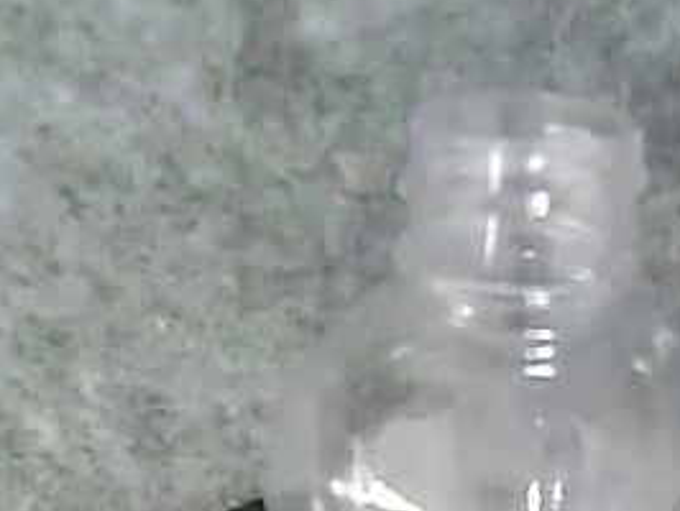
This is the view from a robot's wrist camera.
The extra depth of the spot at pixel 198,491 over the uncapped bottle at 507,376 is 22 millimeters.
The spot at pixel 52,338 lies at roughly 126 millimeters from the camera.
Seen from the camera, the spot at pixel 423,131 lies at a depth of 112 millimeters.
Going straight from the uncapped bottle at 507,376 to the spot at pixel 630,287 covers 15 millimeters.
